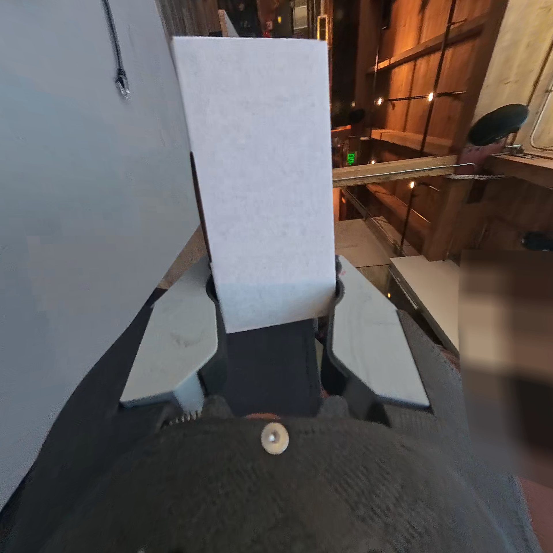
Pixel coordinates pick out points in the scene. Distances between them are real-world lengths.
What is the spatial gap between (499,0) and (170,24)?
2936 millimetres

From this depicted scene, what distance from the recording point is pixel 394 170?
260.7cm

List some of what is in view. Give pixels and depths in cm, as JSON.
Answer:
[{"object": "white cardboard box", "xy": [257, 167], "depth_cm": 8.8}, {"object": "grey table", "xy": [83, 179], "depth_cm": 30.4}]

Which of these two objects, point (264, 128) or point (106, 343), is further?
point (106, 343)

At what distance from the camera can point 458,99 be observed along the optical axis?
10.281ft

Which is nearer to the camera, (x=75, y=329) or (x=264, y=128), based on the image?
(x=264, y=128)

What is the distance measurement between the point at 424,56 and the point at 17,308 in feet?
18.729

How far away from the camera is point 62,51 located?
28.8 centimetres

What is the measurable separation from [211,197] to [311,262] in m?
0.048

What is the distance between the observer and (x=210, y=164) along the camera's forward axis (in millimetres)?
86

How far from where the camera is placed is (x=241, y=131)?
84 mm

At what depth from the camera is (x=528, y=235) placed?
230.4 centimetres

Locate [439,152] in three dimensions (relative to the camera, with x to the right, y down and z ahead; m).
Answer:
(2.203, -1.680, 3.143)

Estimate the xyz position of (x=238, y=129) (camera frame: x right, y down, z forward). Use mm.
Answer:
(-14, -53, 84)

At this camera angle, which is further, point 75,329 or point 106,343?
point 106,343

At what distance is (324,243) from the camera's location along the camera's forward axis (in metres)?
0.099

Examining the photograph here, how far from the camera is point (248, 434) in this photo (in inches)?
1.99

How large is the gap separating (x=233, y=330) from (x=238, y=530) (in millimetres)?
70
